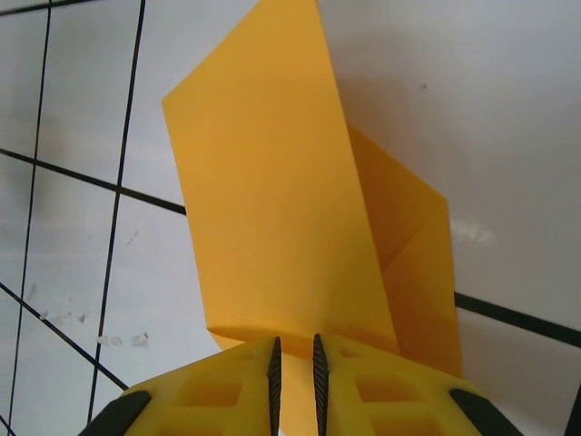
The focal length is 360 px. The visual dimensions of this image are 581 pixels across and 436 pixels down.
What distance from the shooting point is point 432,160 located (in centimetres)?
10.3

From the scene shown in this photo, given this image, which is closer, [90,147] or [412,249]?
[412,249]

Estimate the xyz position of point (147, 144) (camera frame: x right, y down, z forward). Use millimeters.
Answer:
(-69, -37, 174)

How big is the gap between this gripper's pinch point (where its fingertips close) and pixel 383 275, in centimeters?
3.6

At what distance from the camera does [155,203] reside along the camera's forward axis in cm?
17.1

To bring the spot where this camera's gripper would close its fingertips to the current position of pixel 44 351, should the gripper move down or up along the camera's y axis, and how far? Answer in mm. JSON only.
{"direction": "down", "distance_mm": 52}

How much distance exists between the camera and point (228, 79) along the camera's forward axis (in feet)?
0.322

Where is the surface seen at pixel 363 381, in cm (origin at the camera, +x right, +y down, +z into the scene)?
(1.4, 3.1, 6.9)

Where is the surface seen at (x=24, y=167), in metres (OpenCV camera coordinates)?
(-0.186, -0.038, 0.249)

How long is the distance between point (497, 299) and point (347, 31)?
9.3cm

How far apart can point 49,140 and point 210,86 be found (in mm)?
182

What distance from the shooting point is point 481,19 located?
3.77 inches

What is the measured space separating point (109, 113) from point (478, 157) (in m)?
0.181

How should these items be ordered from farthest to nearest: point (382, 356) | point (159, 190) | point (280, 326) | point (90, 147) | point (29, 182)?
point (29, 182) > point (90, 147) > point (159, 190) > point (280, 326) > point (382, 356)

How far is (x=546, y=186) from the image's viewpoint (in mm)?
89

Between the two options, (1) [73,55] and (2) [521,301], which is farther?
(1) [73,55]

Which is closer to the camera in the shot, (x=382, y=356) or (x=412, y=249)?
(x=382, y=356)

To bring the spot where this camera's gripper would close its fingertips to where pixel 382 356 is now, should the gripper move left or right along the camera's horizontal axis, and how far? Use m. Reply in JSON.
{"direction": "right", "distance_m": 0.018}

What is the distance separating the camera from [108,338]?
0.194m

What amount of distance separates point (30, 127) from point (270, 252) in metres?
0.238

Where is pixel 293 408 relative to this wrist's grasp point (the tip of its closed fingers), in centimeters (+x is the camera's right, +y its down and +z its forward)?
(-0.1, 1.9, 1.0)

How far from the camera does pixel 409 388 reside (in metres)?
0.067

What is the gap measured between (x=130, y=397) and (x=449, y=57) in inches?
4.44

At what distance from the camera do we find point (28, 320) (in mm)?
248

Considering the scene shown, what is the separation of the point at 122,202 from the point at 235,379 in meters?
0.146

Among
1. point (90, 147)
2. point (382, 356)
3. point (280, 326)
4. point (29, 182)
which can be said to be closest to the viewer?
point (382, 356)

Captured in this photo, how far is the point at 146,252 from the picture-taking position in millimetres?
175
